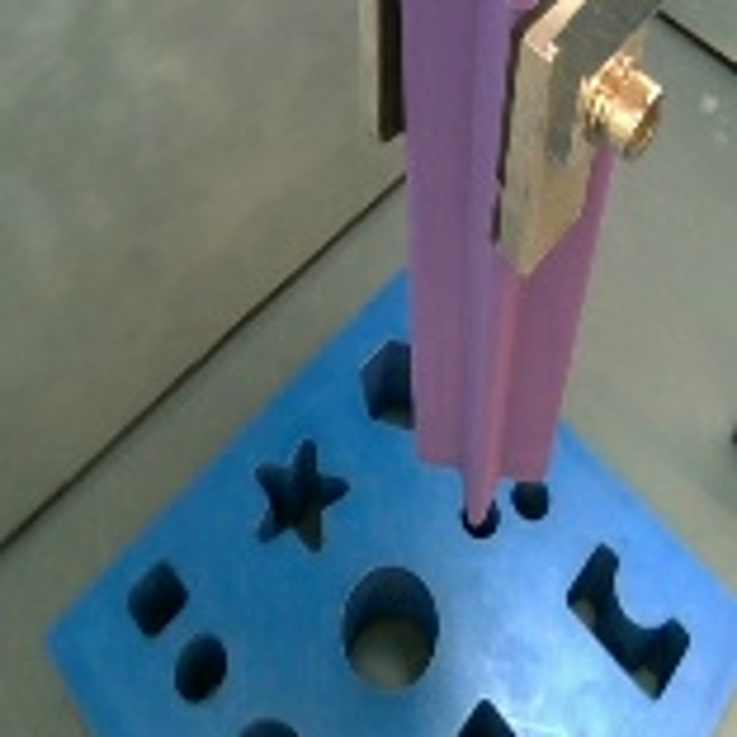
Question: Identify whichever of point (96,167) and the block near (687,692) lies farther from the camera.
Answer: point (96,167)

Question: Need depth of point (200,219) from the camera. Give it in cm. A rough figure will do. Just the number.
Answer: 45

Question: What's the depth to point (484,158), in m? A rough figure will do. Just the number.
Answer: 0.15

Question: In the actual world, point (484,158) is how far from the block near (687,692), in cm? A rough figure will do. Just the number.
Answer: 25

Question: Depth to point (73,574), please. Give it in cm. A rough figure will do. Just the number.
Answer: 41

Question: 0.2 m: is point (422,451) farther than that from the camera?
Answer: yep

